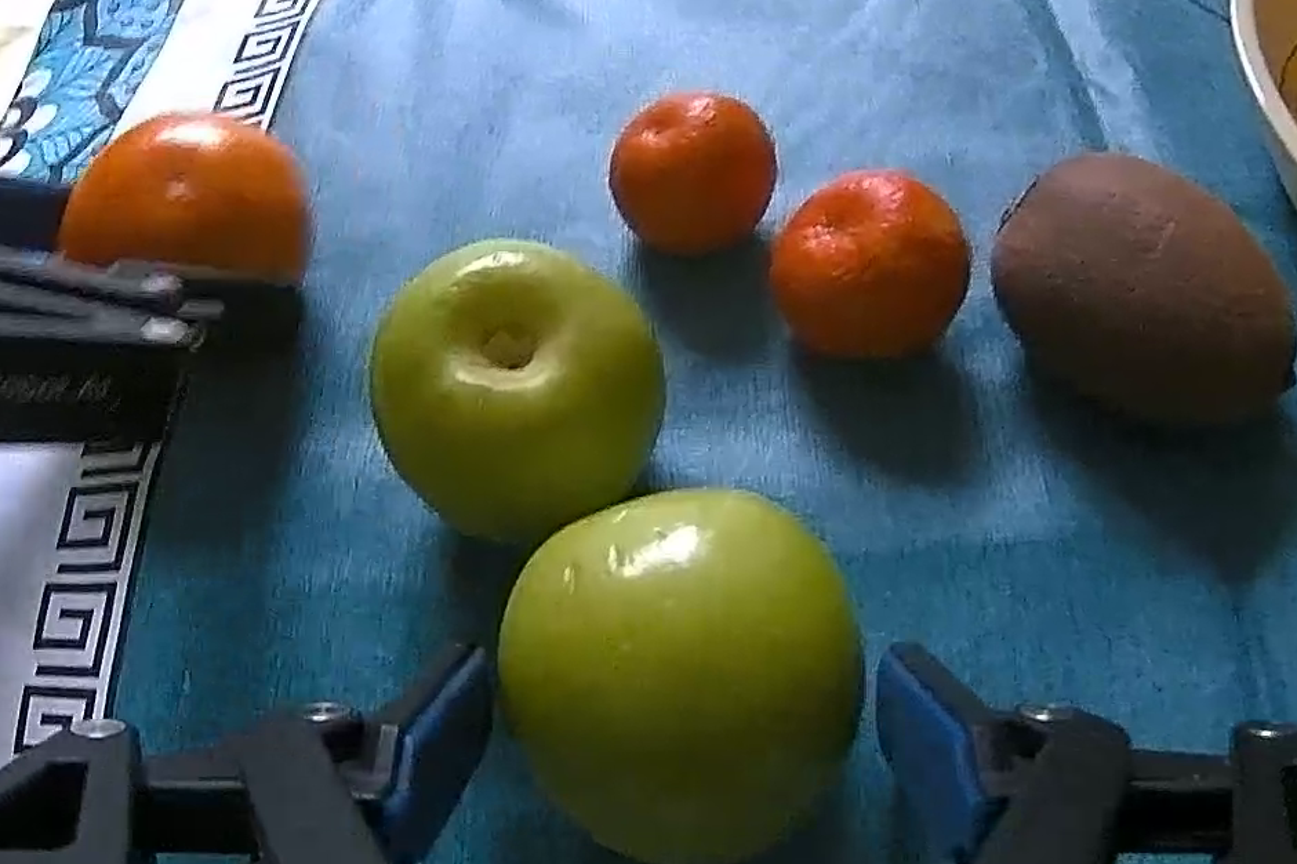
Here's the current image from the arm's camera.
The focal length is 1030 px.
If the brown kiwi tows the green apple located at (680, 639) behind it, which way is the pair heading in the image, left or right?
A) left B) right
B
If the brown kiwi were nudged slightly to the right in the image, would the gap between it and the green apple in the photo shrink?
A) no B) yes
A
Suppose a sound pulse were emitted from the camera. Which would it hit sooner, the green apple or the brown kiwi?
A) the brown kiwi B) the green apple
B
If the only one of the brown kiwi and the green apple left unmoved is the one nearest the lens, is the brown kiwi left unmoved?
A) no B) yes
A
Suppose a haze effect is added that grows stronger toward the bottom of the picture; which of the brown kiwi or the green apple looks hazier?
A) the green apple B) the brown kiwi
A
